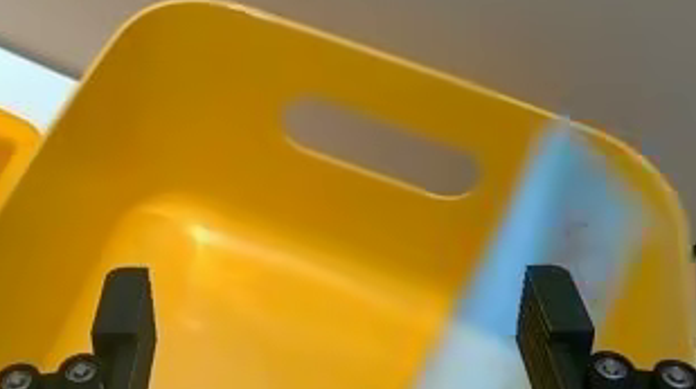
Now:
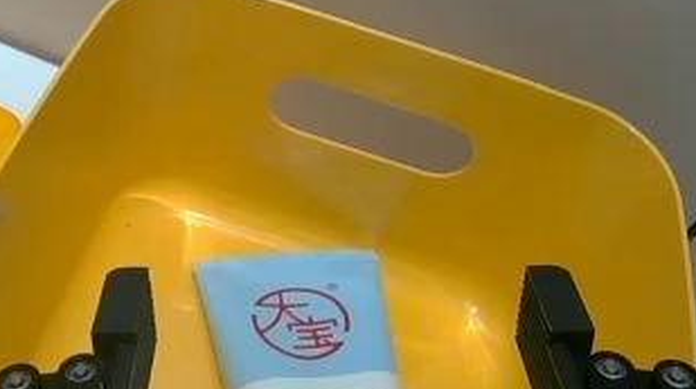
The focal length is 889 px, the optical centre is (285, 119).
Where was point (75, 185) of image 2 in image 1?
[91, 197]
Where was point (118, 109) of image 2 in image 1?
[134, 123]
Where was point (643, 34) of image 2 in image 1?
[648, 60]
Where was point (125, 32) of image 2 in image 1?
[143, 49]
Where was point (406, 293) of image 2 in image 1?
[412, 310]
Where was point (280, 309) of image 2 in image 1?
moved
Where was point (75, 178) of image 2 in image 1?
[91, 190]
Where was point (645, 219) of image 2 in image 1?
[648, 240]
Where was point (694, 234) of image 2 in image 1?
out of view
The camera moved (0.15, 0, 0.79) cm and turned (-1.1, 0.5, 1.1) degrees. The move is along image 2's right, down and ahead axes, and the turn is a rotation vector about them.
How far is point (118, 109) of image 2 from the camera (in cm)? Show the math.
In image 1: (134, 123)
Lens distortion: small
With the camera's turn undone = (134, 123) rotated by (1.1, -0.5, -1.1) degrees = (126, 109)
Disparity in x = 126 - 118 = 8 px, too small to triangulate
Depth ≈ 33.3 cm
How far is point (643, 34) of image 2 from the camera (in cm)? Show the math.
In image 1: (648, 60)
Lens distortion: small
With the camera's turn undone = (648, 60) rotated by (1.1, -0.5, -1.1) degrees = (638, 36)
Disparity in x = 638 - 643 = -5 px, too small to triangulate
Depth ≈ 30.8 cm
